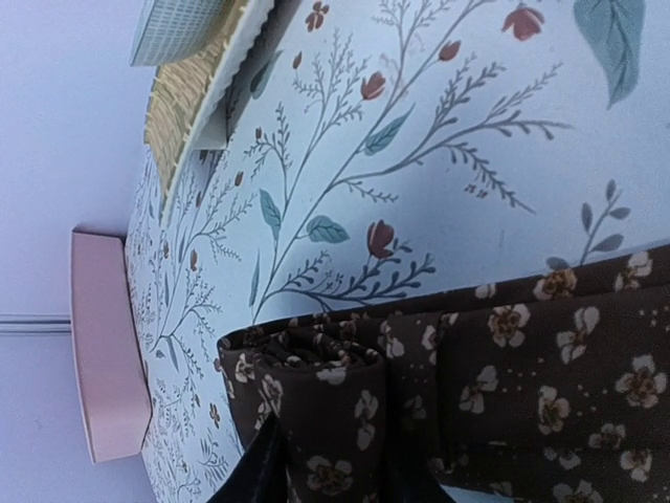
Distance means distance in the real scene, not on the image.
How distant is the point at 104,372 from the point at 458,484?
393mm

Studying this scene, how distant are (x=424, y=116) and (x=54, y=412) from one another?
710 mm

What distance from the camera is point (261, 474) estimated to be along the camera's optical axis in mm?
63

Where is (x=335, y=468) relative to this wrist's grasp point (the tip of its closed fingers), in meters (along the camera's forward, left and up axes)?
(-0.023, -0.001, 0.001)

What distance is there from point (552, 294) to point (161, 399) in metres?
0.360

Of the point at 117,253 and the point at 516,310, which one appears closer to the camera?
the point at 516,310

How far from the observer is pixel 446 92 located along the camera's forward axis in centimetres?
9.3

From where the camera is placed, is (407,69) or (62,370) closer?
(407,69)

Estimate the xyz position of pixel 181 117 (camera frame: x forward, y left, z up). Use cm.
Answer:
(22.0, 10.3, 8.8)

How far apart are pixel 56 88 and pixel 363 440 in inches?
17.67

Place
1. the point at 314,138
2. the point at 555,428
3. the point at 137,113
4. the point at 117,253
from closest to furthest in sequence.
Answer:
1. the point at 555,428
2. the point at 314,138
3. the point at 137,113
4. the point at 117,253

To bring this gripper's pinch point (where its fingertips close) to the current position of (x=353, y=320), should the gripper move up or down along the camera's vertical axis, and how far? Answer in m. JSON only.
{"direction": "up", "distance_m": 0.029}

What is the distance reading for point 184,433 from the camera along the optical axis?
0.260 m

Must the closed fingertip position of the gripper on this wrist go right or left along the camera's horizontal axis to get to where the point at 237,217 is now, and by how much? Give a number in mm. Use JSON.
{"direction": "left", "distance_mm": 50}

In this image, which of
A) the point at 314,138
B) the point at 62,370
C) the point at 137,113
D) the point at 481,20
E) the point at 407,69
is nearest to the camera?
the point at 481,20

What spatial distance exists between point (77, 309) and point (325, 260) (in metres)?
0.389

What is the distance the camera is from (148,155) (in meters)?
0.377

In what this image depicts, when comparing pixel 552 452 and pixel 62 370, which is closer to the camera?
pixel 552 452

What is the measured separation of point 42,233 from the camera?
41.7 centimetres

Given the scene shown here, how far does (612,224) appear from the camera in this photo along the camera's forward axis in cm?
6.0

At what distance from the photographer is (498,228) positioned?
82 millimetres

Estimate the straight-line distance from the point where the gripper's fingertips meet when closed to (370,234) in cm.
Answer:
6.0

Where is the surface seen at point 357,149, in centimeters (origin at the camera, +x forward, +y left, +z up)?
(11.9, -0.9, 3.3)

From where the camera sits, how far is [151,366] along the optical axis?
1.118 ft

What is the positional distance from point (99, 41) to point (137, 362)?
1.215 feet

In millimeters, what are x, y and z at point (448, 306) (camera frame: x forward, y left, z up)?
(89, -30, -16)

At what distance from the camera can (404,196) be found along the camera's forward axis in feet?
0.342
